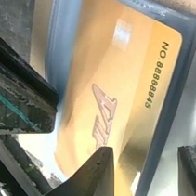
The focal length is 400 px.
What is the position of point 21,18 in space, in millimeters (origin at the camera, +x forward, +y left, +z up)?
(212, 38, 40)

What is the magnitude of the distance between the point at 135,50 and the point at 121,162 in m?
0.045

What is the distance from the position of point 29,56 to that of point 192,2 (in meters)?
0.100

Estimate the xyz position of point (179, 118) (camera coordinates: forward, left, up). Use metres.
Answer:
(0.150, -0.031, -0.008)

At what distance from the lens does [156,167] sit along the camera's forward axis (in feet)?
0.510

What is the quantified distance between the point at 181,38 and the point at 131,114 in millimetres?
36

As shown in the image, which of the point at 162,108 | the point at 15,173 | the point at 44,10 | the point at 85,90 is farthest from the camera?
the point at 15,173

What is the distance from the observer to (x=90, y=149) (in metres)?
0.172

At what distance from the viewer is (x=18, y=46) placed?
0.709 ft

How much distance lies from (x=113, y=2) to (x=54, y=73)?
0.161 feet

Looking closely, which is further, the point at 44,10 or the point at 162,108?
the point at 44,10

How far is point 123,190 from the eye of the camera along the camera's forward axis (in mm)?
160

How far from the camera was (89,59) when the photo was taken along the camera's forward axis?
165 mm

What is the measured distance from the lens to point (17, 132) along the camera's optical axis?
0.592 feet

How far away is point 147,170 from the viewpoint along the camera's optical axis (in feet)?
0.502

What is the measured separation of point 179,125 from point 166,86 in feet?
0.069

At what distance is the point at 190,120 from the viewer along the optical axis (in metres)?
0.147

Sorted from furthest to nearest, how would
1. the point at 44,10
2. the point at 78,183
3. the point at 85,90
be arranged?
the point at 44,10 > the point at 85,90 > the point at 78,183

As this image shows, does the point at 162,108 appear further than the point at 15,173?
No

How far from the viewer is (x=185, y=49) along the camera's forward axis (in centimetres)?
13.4

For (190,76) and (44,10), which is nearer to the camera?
(190,76)

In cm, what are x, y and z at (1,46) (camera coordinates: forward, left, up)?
(16.6, 3.8, 2.0)

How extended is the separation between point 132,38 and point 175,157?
0.047m
